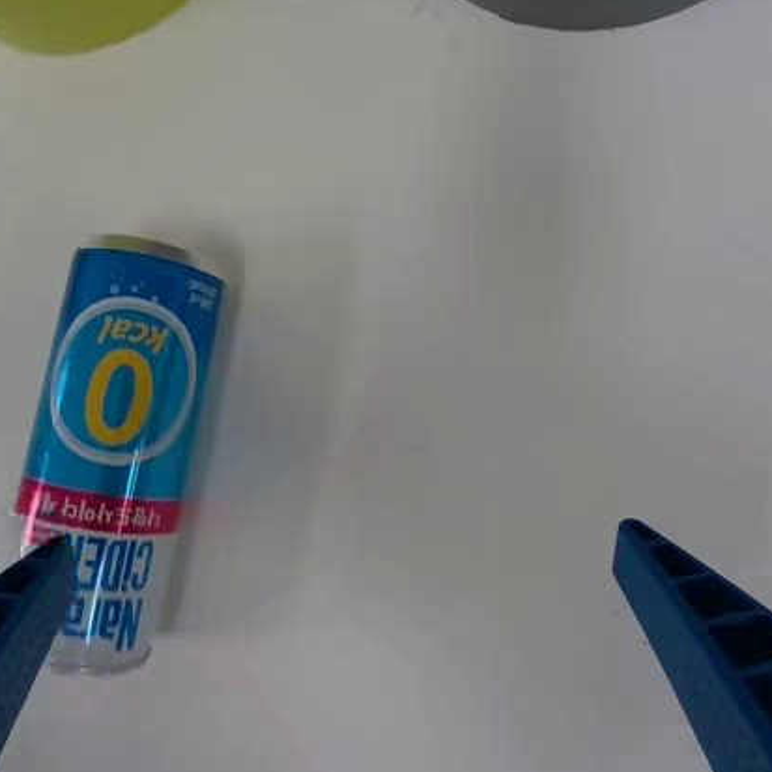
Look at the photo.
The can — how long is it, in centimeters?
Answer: 13.1
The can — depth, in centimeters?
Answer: 22.3
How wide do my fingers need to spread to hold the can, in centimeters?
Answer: 5.1
